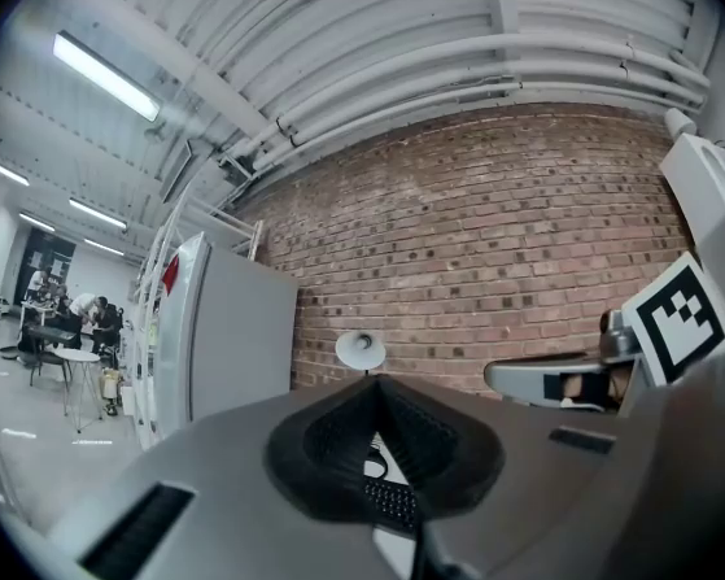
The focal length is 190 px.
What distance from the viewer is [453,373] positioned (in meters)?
0.673

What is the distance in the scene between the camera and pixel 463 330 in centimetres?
69.2

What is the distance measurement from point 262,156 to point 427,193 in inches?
53.92

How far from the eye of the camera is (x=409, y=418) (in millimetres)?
78

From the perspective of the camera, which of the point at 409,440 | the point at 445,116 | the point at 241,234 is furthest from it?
the point at 241,234

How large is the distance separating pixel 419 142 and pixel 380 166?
293 millimetres

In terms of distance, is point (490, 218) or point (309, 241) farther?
point (309, 241)

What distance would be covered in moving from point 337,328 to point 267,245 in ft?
3.013

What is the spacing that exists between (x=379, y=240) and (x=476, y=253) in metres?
0.464

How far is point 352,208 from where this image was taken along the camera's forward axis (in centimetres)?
109.7

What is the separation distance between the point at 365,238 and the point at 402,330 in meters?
0.510

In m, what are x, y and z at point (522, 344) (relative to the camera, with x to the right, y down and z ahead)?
(0.580, 0.206, 0.578)

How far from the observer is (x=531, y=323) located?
1.892ft

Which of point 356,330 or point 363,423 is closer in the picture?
point 363,423

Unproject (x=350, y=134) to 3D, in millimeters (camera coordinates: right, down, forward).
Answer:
(-104, -1194, 1257)

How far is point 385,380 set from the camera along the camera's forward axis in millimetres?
101

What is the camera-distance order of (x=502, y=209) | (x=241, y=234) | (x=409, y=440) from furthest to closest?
(x=241, y=234), (x=502, y=209), (x=409, y=440)

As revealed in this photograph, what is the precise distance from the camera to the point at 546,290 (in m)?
0.569

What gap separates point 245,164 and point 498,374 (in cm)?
209.5

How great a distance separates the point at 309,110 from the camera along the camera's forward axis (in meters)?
0.961

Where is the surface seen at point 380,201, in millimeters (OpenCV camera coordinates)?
(97, -486, 1013)

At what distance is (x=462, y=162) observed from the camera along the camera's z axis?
0.838 m
